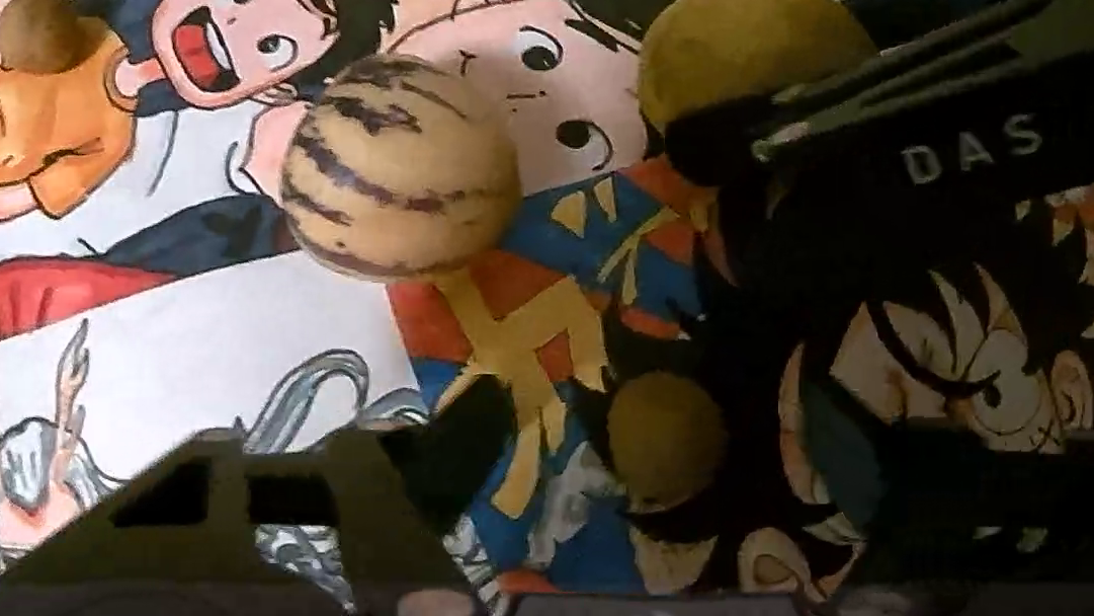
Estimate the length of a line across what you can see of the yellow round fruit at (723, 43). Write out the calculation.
Real span: about 5.5 cm
Edges: (640, 71), (842, 5)
Apparent span = sqrt((842 - 640)^2 + (71 - 5)^2) = 213 px
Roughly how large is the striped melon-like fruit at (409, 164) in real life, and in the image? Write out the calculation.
Real span: about 4.7 cm
Edges: (354, 274), (454, 76)
Apparent span = sqrt((454 - 354)^2 + (274 - 76)^2) = 222 px
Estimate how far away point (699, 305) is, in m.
0.193
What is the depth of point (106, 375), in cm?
14.3
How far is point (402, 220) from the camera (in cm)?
14.3
